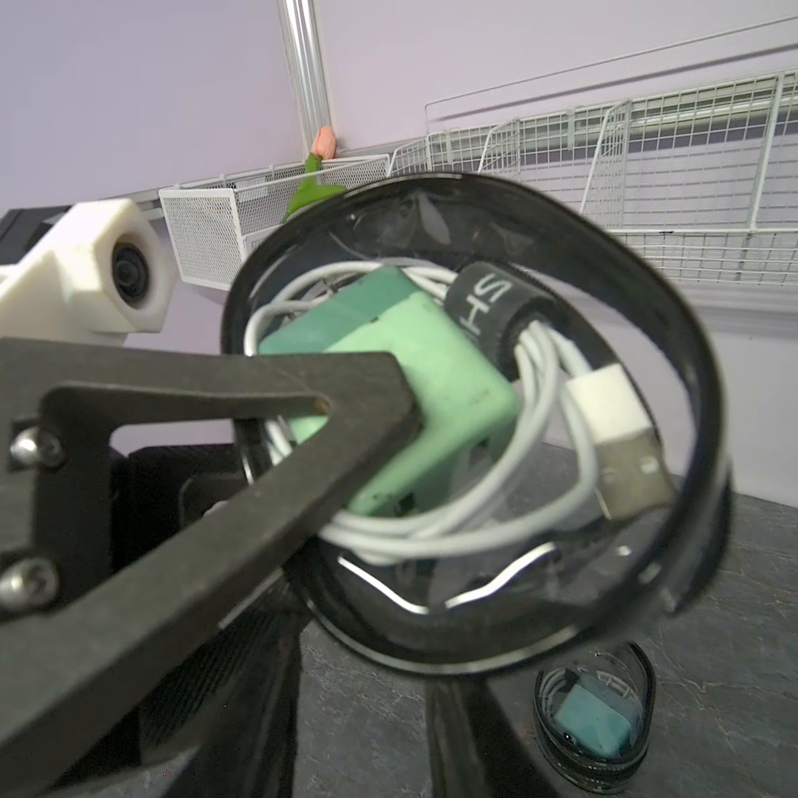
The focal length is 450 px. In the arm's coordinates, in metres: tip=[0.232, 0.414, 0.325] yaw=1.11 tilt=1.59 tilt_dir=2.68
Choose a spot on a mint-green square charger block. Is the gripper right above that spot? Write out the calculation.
Mint-green square charger block: pixel (441, 374)
Where the gripper would land: (359, 643)
Error right in the image ≈ 0.025 m
Error up in the image ≈ 0.012 m
Image right, in the arm's axes = (cos(yaw), sin(yaw)) = (cos(1.11), sin(1.11)) = (0.445, 0.896)
Image up, in the arm's axes = (-sin(yaw), cos(yaw)) = (-0.896, 0.445)
Move = error right * image right + error up * image up = 0.025 * (0.445, 0.896) + 0.012 * (-0.896, 0.445) = (0.000, 0.028) m
Goal = tip + move = (0.232, 0.414) + (0.000, 0.028) = (0.232, 0.442) m
Distance to move = sqrt(0.000^2 + 0.028^2) = 0.028 m
Lined up (within 0.02 m)? 0.028 >= 0.02, so no
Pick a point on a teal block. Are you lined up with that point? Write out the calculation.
Teal block: pixel (591, 715)
Where the gripper would land: (359, 643)
Error right in the image ≈ 0.119 m
Error up in the image ≈ 0.135 m, ignoring height (the point only appears below the landing spot because of the viewpoint)
Image right, in the arm's axes = (cos(yaw), sin(yaw)) = (cos(1.11), sin(1.11)) = (0.445, 0.896)
Image up, in the arm's axes = (-sin(yaw), cos(yaw)) = (-0.896, 0.445)
Move = error right * image right + error up * image up = 0.119 * (0.445, 0.896) + 0.135 * (-0.896, 0.445) = (-0.068, 0.167) m
Goal = tip + move = (0.232, 0.414) + (-0.068, 0.167) = (0.164, 0.581) m
Distance to move = sqrt((-0.068)^2 + 0.167^2) = 0.180 m
Lined up (within 0.02 m)? 0.180 >= 0.02, so no
